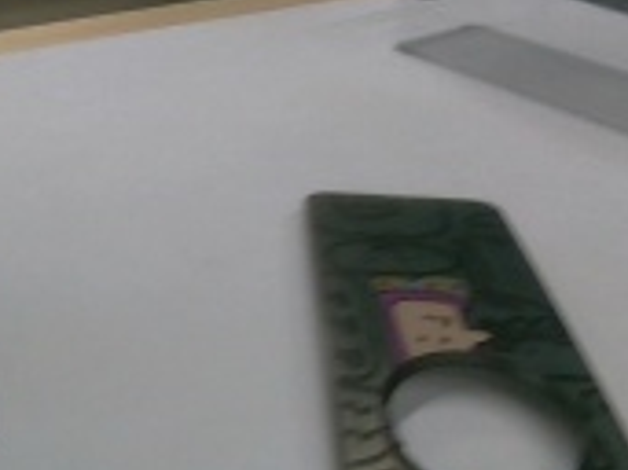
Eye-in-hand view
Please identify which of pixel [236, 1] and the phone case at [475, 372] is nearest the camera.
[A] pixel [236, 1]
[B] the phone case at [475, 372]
B

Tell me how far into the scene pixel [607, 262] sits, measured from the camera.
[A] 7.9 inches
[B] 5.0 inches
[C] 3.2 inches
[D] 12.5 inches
D

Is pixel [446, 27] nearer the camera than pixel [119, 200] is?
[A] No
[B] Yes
A

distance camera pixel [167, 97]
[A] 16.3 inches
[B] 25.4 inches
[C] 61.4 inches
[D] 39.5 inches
A

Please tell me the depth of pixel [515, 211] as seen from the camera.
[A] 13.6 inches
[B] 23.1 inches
A

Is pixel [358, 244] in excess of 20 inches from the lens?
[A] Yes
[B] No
B

